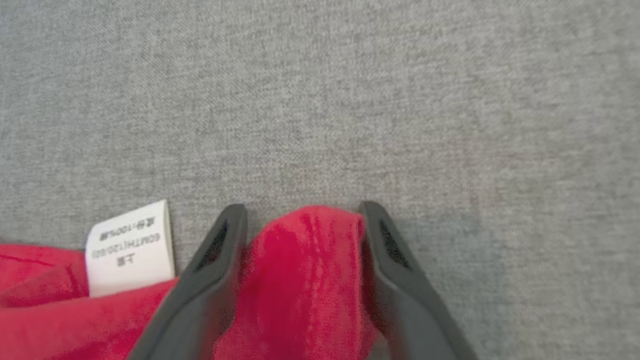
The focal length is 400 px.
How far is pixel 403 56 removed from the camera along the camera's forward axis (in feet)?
0.339

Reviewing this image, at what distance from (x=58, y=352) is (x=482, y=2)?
0.475 ft

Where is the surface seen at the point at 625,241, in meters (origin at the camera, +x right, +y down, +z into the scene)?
(0.063, 0.013, 0.084)

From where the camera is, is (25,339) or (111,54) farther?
(111,54)

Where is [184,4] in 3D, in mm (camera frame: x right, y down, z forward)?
(-44, -57, 126)

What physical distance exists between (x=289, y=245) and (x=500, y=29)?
0.243 feet

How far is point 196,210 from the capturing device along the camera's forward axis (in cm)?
10.8

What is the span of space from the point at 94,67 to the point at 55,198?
4.6cm

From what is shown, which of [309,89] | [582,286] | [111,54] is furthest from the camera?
[111,54]

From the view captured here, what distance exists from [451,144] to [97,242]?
0.100 m

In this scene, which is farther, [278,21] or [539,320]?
[278,21]

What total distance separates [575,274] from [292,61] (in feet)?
0.278

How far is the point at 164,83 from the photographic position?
120 mm

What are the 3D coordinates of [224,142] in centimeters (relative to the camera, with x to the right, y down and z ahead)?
(-2.7, -1.1, 11.0)

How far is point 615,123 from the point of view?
89 millimetres

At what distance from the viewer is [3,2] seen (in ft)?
0.502

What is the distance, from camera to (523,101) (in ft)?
0.309

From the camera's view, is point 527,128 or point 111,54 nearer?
point 527,128

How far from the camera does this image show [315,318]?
0.090 meters

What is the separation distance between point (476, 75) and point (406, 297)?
2.23 inches

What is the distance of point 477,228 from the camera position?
91mm

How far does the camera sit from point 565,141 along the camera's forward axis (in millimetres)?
90

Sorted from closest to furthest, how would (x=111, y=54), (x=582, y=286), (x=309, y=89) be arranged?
(x=582, y=286) → (x=309, y=89) → (x=111, y=54)
